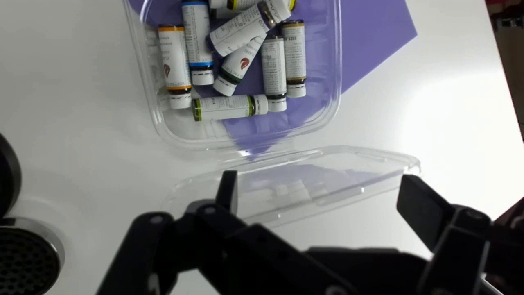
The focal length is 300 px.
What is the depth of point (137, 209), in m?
0.343
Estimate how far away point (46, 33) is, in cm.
27.1
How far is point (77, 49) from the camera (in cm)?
28.1
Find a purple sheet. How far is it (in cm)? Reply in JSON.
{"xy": [377, 23], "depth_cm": 35.5}
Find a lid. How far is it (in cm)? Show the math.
Pixel: (222, 86)
Endpoints: (214, 81), (233, 92)
Size in the image = sqrt((233 - 214)^2 + (92 - 81)^2) = 22 px
Real size: about 2.2 cm
Distance = focal length * real size / size in the image = 300 * 2.2 / 22 = 30.0 cm
